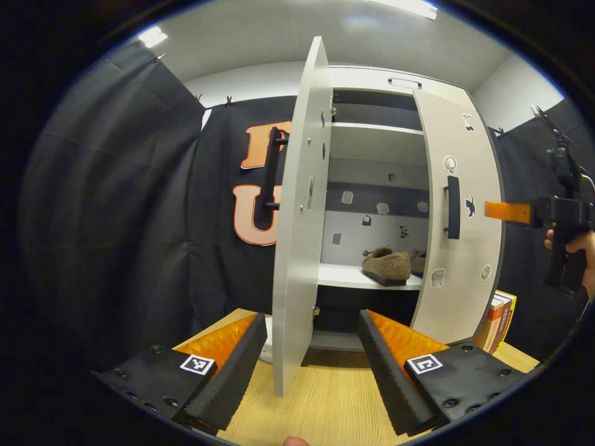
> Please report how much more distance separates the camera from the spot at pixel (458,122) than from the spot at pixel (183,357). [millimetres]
281
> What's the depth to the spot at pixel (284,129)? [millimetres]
944
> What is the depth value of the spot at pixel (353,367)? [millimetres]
471
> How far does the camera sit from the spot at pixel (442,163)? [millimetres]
363
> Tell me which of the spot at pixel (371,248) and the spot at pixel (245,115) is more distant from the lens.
spot at pixel (245,115)
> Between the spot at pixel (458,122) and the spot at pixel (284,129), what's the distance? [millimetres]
828
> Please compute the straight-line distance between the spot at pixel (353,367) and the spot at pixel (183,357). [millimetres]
664
